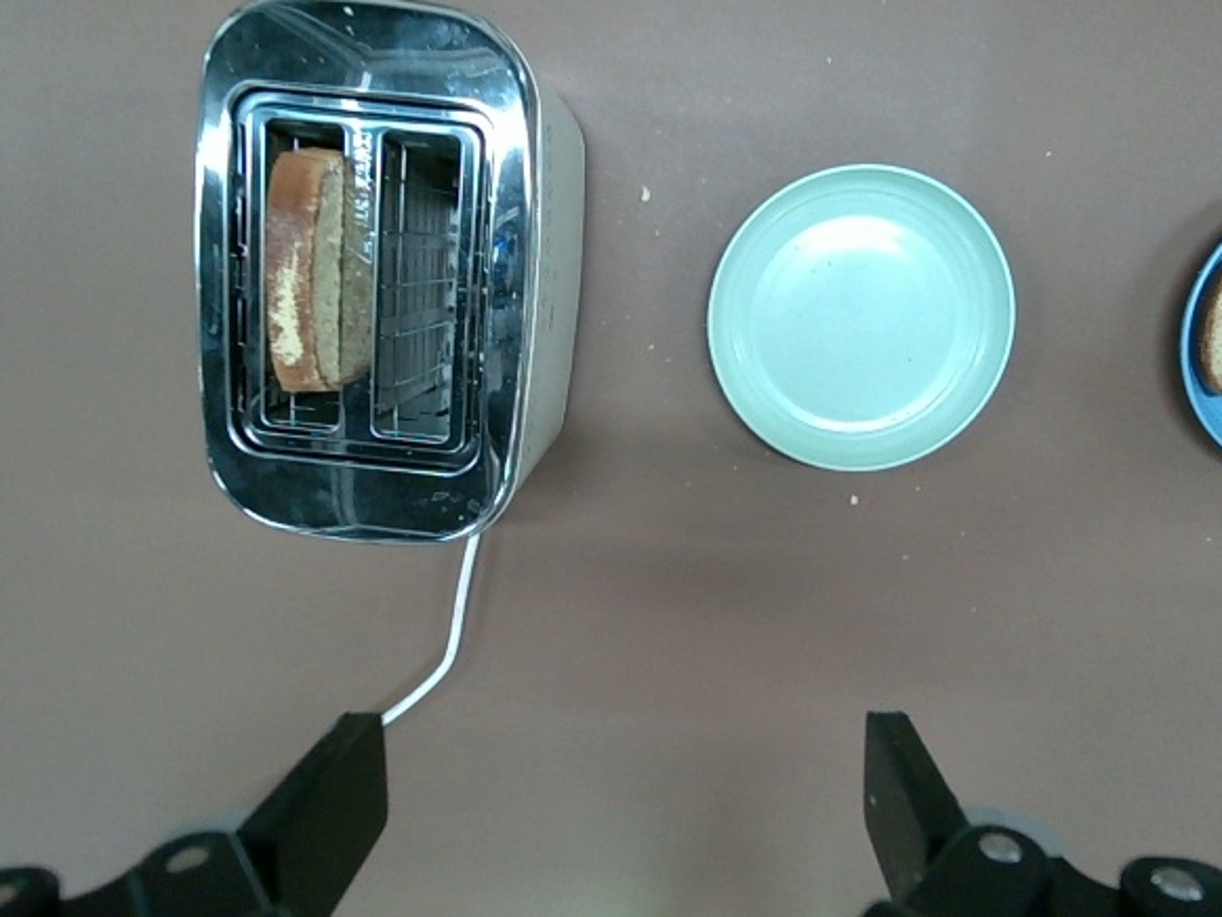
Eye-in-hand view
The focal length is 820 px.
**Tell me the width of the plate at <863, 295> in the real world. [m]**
I'd estimate 0.198 m.

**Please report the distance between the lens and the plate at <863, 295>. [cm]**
That's 54.1 cm.

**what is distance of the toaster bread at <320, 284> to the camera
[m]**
About 0.337 m.

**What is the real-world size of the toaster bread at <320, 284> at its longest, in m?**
Roughly 0.099 m at its longest.

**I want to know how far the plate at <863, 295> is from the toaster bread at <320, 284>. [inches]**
Somewhere around 13.4 in.

